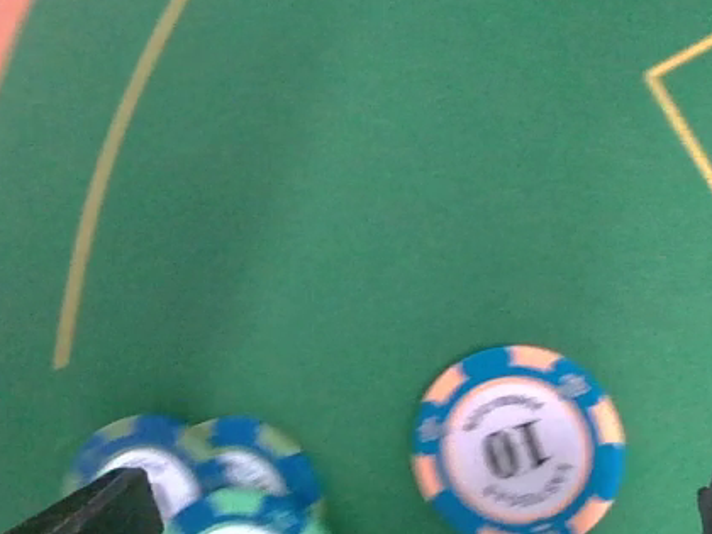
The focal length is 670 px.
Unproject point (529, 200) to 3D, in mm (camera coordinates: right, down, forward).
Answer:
(35, -13, 131)

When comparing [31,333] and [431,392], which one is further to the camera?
[31,333]

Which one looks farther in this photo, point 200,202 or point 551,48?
point 200,202

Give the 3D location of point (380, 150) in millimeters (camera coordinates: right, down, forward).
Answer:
(5, -25, 141)

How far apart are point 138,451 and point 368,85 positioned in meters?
0.093

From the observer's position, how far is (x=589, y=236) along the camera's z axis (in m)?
0.127

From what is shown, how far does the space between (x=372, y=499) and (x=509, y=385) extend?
37mm

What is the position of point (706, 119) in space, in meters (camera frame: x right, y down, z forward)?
(0.067, -0.028, 0.121)

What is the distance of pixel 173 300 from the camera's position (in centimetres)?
15.4

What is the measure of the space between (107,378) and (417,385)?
7.3 cm

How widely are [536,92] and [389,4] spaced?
0.123 ft

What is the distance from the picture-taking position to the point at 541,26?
132 millimetres

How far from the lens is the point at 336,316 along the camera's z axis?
0.142m

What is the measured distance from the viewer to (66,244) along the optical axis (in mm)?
163

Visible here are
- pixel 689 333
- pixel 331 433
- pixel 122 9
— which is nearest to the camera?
pixel 689 333

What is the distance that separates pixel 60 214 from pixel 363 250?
0.076 meters

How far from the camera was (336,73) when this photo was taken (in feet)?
0.475

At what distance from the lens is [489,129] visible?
0.134m

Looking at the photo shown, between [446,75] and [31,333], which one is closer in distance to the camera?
[446,75]

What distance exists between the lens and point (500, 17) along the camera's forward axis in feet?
0.441

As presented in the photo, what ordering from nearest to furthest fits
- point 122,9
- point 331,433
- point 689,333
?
point 689,333 → point 331,433 → point 122,9

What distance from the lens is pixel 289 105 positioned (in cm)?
14.8

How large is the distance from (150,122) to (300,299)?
2.19 inches
